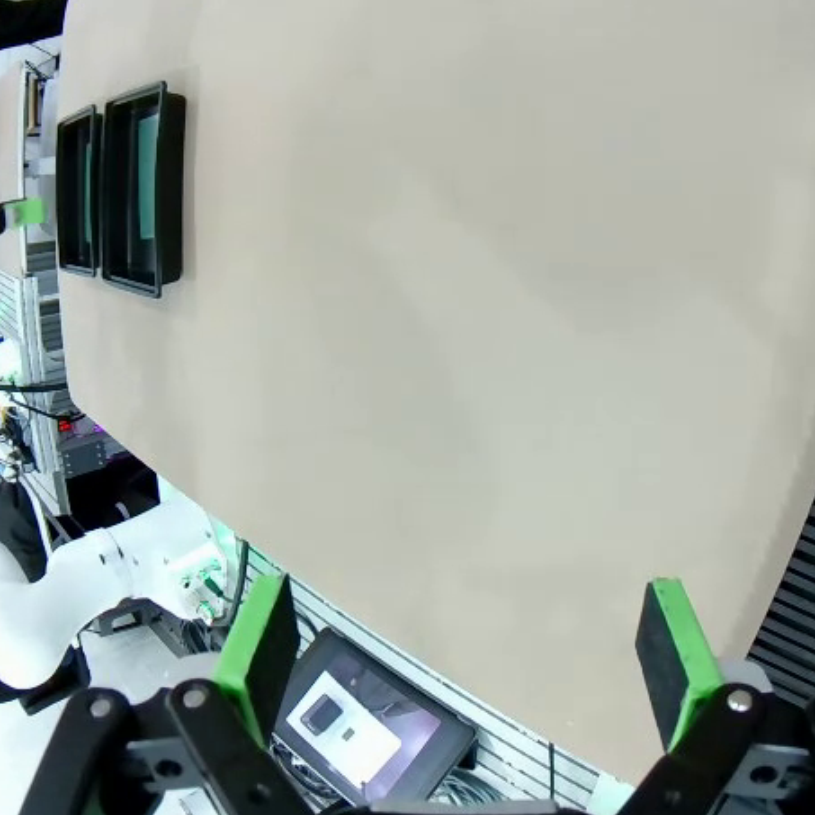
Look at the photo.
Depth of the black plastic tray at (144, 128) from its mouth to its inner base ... 0.026 m
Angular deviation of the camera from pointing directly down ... 46 degrees
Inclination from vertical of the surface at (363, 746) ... 40 degrees
